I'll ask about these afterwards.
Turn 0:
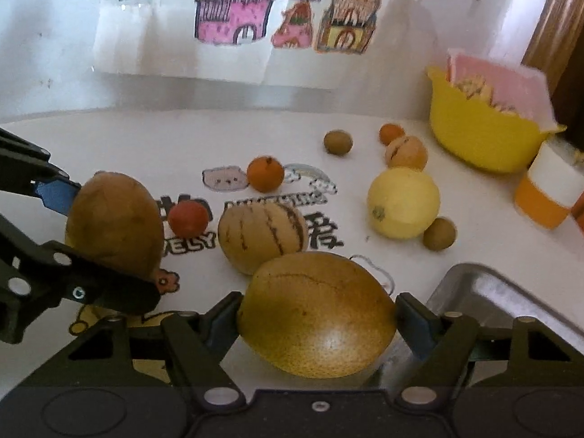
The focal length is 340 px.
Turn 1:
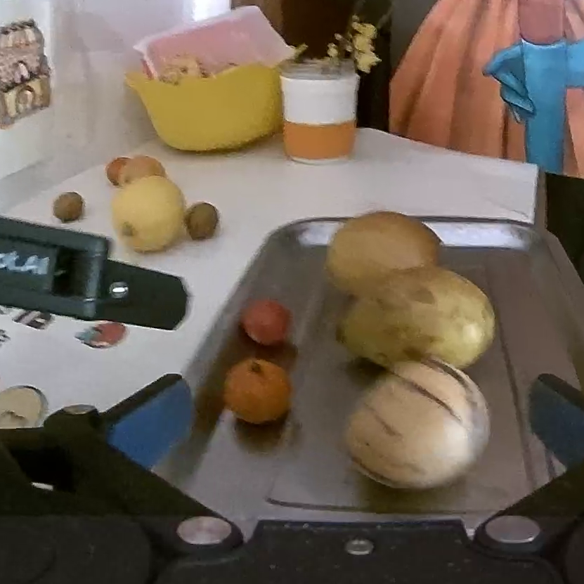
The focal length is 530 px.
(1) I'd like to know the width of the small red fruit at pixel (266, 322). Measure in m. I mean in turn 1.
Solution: The small red fruit at pixel (266, 322): about 0.026 m.
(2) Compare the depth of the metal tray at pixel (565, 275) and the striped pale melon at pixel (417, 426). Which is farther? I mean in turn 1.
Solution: It would be the metal tray.
